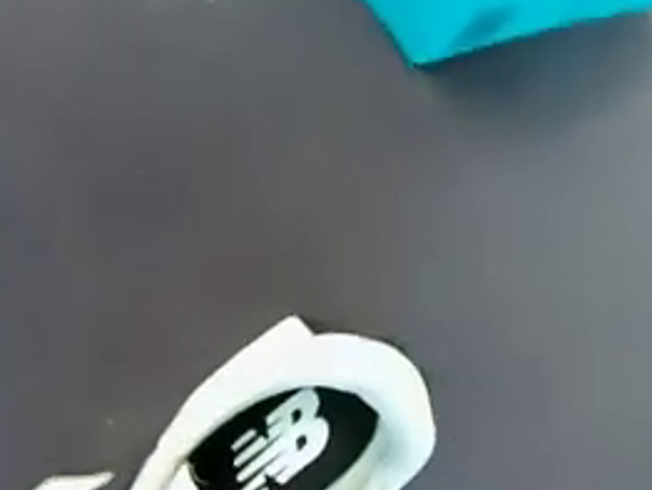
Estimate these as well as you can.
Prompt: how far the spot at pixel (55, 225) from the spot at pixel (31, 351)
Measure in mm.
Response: 69 mm

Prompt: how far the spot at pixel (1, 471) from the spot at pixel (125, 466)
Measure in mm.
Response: 73 mm

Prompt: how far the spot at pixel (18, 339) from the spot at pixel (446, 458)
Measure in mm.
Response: 245 mm

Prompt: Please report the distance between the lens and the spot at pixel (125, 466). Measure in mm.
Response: 235 mm

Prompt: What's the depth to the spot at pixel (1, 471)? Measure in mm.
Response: 220 mm

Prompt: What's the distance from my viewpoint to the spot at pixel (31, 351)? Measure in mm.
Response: 239 mm

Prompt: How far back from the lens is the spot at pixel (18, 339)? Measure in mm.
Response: 239 mm

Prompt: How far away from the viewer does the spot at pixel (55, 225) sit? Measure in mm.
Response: 258 mm

